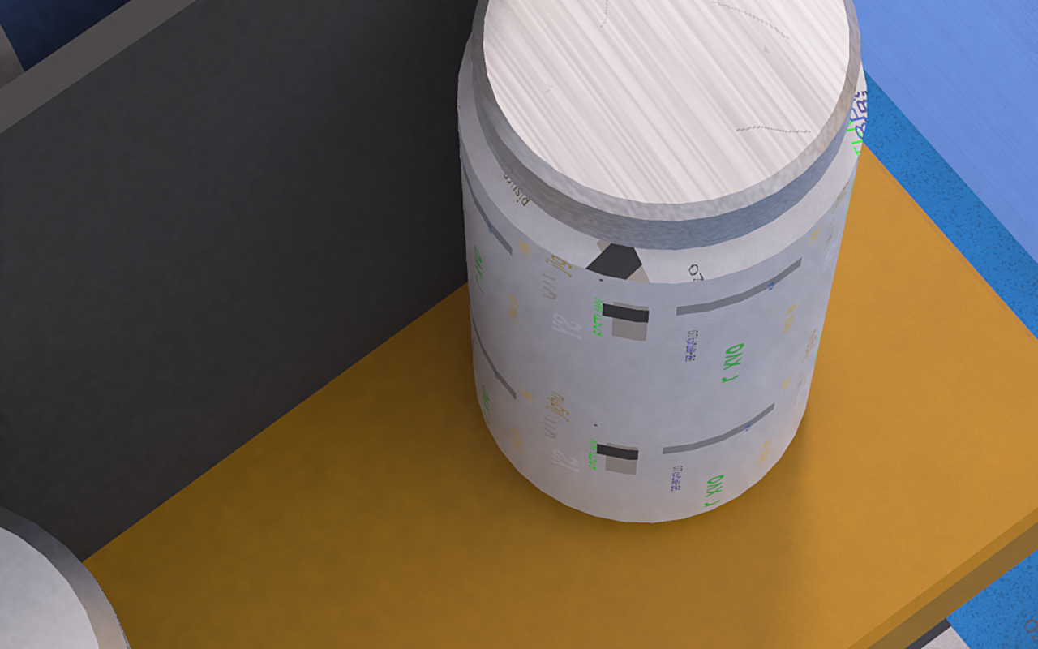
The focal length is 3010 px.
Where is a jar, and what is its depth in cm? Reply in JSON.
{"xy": [654, 236], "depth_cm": 47.4}
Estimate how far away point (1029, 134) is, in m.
1.374
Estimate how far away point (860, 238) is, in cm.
62.1
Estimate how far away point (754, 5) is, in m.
0.481
